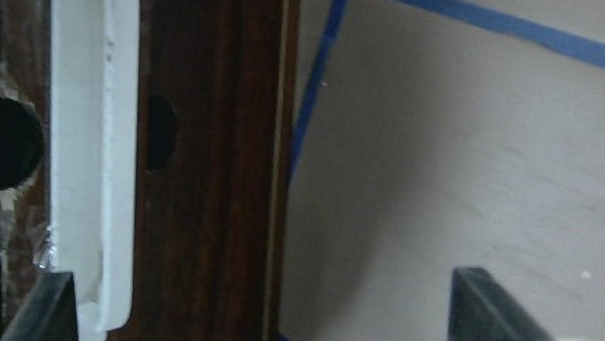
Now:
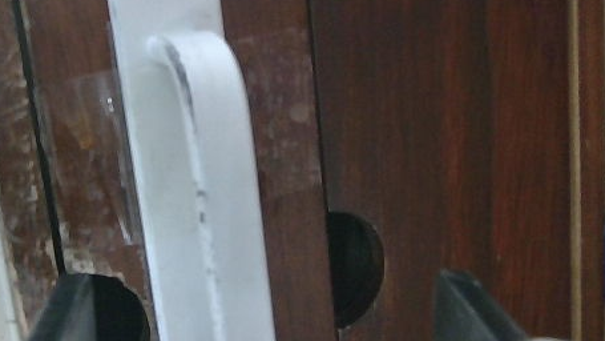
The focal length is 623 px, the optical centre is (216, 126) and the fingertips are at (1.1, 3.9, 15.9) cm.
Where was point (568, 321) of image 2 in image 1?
[269, 195]
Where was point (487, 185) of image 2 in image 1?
[235, 99]
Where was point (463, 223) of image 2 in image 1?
[220, 120]
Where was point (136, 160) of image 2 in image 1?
[55, 31]
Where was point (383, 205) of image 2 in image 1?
[180, 98]
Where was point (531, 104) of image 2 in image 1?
[260, 55]
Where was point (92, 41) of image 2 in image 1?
out of view
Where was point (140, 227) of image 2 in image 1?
[49, 75]
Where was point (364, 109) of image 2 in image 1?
[177, 36]
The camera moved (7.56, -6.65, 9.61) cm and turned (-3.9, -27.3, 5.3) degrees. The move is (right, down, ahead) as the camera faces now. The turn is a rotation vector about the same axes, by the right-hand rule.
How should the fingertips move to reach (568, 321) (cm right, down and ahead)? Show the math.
In image 1: (269, 195)
Lens distortion: small
With the camera's turn undone = (269, 195) rotated by (3.9, 27.3, -5.3) degrees = (612, 138)
Shift in y = 138 − 321 = -183 px
Pixels from centre = 138 − 126 = 12 px
Depth = (focal length × move down − pixels from centre × move ahead) ÷ shift = (623 × (-6.65) − 12 × 9.61) ÷ (-183) = (-4142.95 − 115.32) ÷ (-183) = -4258.27 ÷ (-183) = 23.3 cm
Right of the camera = (x − centre x) × depth ÷ focal length = (568 − 216) × 23.3 ÷ 623 = 13.2 cm
Down from the camera = (y − centre y) × depth ÷ focal length = (321 − 126) × 23.3 ÷ 623 = 7.3 cm
Offset = (right, down, depth) − fingertips = (13.2, 7.3, 23.3) − (1.1, 3.9, 15.9) = (12.1, 3.4, 7.4) cm
If I closed now, would that point be between the fingertips? no
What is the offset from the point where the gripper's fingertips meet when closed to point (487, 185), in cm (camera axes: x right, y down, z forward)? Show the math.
In image 1: (235, 99)
Lens distortion: small
With the camera's turn undone = (235, 99) rotated by (3.9, 27.3, -5.3) degrees = (557, 31)
Shift in y = 31 − 185 = -154 px
Pixels from centre = 31 − 126 = -95 px
Depth = (focal length × move down − pixels from centre × move ahead) ÷ shift = (623 × (-6.65) − (-95) × 9.61) ÷ (-154) = (-4142.95 − (-912.95)) ÷ (-154) = -3230 ÷ (-154) = 21.0 cm
Right of the camera = (x − centre x) × depth ÷ focal length = (487 − 216) × 21.0 ÷ 623 = 9.1 cm
Down from the camera = (y − centre y) × depth ÷ focal length = (185 − 126) × 21.0 ÷ 623 = 2.0 cm
Offset = (right, down, depth) − fingertips = (9.1, 2.0, 21.0) − (1.1, 3.9, 15.9) = (8.0, -1.9, 5.1) cm
If I closed now, would that point be between the fingertips? no
